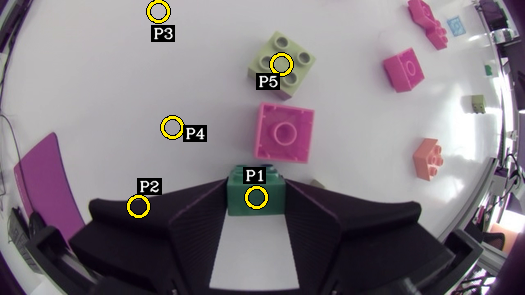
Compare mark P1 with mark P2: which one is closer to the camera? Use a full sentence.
Of mark P1 and mark P2, the lower depth value goes to mark P2.
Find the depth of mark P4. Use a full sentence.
The estimated depth of mark P4 from the camera is 11.9 cm.
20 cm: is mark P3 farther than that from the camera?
no
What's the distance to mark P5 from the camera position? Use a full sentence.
The camera depth at mark P5 is 10.2 cm.
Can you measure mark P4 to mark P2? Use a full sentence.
The distance from mark P4 to mark P2 is 8.1 cm.
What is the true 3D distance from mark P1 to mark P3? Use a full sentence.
Measured in 3D, the distance from mark P1 to mark P3 is 15.5 cm.
